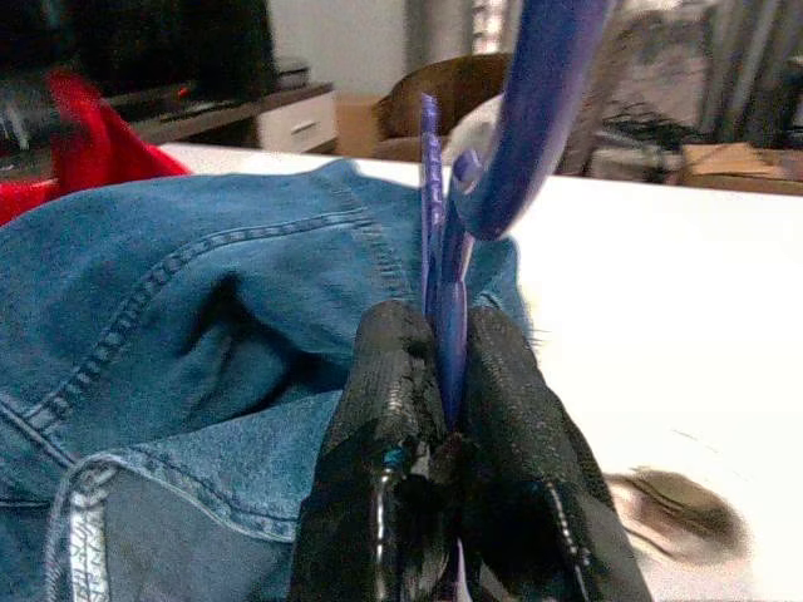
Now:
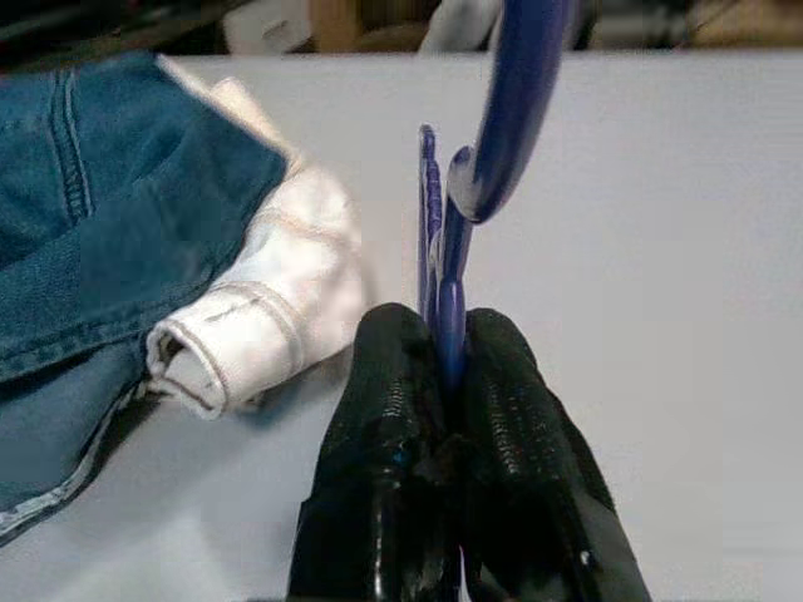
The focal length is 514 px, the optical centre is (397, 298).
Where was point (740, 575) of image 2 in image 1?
out of view
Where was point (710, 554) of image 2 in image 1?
out of view
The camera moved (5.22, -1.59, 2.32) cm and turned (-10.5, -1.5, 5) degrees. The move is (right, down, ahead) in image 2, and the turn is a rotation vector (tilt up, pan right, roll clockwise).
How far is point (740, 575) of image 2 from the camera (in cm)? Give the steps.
In image 1: out of view, so can't triangulate
Depth by eye ~ 16.4 cm
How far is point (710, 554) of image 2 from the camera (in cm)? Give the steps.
In image 1: out of view, so can't triangulate
Depth by eye ~ 16.9 cm
